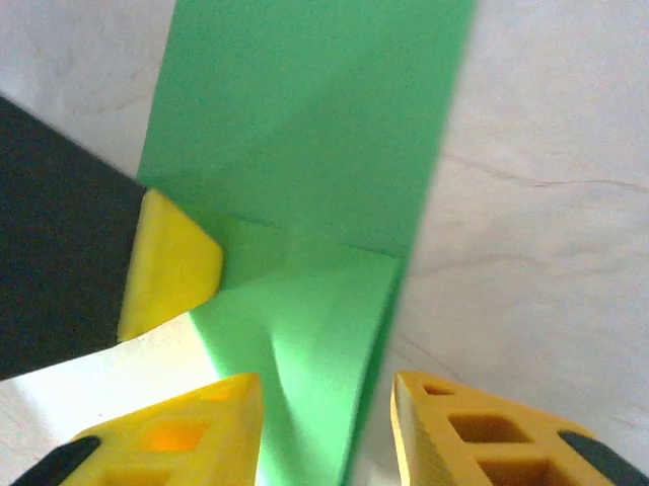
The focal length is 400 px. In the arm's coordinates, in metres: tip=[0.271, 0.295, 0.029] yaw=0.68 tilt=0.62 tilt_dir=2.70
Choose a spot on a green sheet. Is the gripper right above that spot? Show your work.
Green sheet: pixel (298, 111)
Spot straight below the gripper: (345, 376)
Offset right in the image ≈ -0.013 m
Offset up in the image ≈ 0.076 m
Image right, in the arm's axes = (cos(yaw), sin(yaw)) = (cos(0.68), sin(0.68)) = (0.778, 0.629)
Image up, in the arm's axes = (-sin(yaw), cos(yaw)) = (-0.629, 0.778)
Move = offset right × image right + offset up × image up = -0.013 × (0.778, 0.629) + 0.076 × (-0.629, 0.778) = (-0.058, 0.051) m
Goal = tip + move = (0.271, 0.295) + (-0.058, 0.051) = (0.213, 0.346) m
Distance to move = √((-0.058)² + 0.051²) = 0.077 m
Lined up (within 0.02 m)? 0.077 ≥ 0.02, so no
